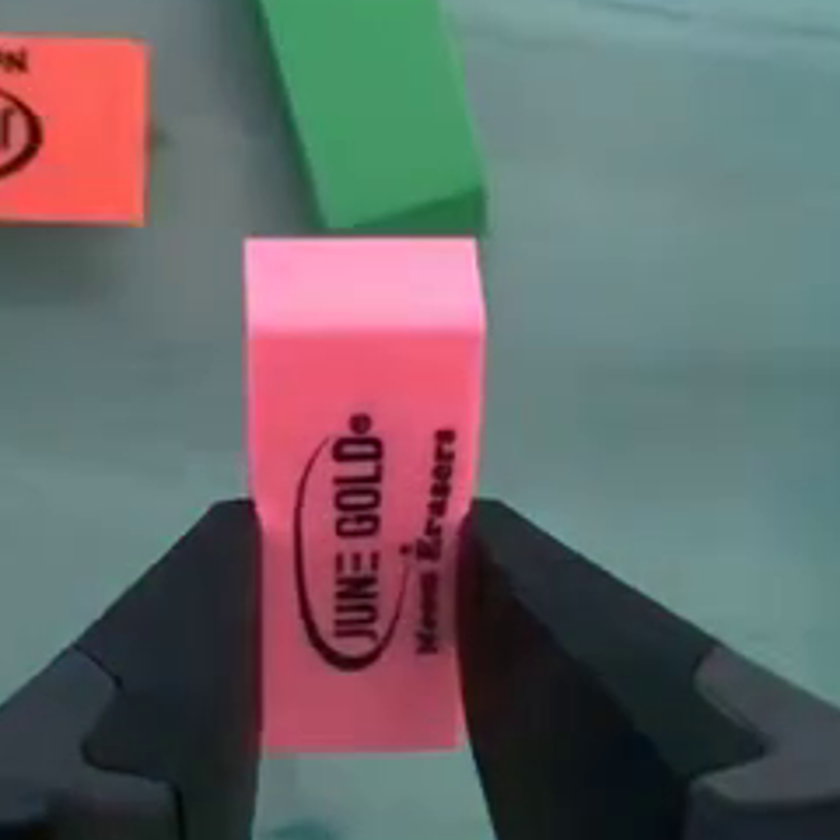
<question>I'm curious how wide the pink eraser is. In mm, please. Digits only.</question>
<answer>19</answer>
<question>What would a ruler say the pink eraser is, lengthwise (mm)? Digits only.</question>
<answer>47</answer>
